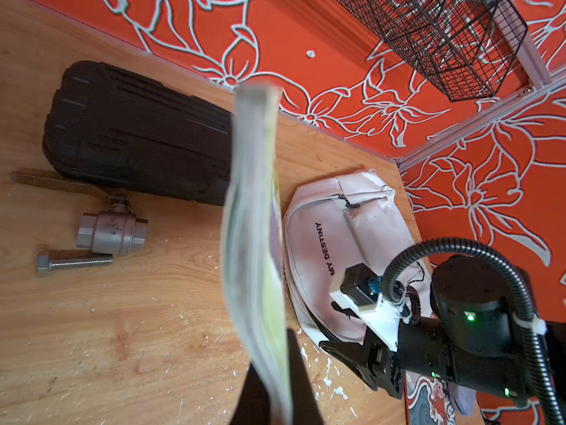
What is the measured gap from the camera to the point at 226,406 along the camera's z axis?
0.315 metres

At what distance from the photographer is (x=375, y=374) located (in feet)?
0.959

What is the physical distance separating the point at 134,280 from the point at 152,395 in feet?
0.387

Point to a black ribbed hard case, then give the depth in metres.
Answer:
(137, 139), 0.290 metres

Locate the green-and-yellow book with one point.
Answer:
[253, 236]

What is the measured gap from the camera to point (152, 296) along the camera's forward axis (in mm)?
305

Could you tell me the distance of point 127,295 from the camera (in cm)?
29.0

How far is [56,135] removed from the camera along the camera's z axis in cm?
24.4

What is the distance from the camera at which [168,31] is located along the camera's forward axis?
418 mm

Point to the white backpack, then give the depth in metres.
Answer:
[322, 232], 0.490 metres

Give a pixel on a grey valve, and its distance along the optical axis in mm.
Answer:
(112,232), 264 mm

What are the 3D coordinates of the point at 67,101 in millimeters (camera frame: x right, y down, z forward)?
(-234, -113, 257)

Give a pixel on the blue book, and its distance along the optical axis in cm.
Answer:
(428, 406), 52.9 cm

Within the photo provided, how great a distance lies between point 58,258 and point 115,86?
196 mm

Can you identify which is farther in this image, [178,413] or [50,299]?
[178,413]

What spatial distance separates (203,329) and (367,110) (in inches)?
24.56

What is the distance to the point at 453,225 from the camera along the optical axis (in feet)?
2.652

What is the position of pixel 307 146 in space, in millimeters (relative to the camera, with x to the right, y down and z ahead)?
(60, -153, 610)

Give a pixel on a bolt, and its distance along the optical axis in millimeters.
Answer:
(75, 262), 261 millimeters

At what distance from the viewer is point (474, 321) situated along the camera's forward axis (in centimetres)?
21.7

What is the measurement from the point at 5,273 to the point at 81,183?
0.105 m

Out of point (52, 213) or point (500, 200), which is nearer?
point (52, 213)

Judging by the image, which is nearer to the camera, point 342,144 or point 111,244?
point 111,244
